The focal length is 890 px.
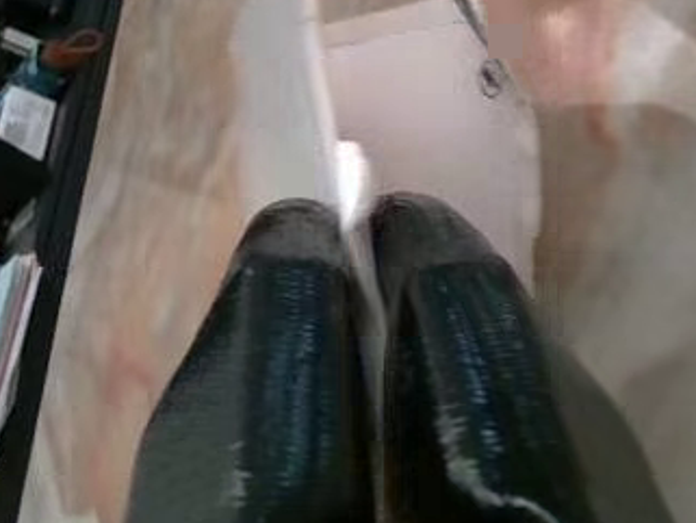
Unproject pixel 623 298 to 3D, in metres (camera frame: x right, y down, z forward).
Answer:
(0.037, 0.005, 0.124)

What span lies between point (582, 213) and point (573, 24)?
0.034 meters

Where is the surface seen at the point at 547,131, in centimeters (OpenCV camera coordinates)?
(3.2, -2.1, 14.3)

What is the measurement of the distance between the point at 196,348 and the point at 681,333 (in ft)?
0.224

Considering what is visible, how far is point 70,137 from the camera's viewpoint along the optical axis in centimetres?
101.0

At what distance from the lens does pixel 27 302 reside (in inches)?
36.03

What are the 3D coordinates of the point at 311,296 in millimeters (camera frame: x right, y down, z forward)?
(-3, 3, 72)

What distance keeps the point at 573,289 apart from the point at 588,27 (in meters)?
0.044

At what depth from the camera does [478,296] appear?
7.6cm

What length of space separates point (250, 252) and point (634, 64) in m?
0.079

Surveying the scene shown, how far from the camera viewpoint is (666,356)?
116 mm

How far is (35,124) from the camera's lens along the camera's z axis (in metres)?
1.032

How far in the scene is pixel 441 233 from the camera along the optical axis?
0.090 meters

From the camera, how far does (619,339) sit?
0.122 m

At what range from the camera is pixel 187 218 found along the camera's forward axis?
10.30 inches

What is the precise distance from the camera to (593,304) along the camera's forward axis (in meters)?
0.127

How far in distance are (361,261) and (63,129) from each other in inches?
39.38
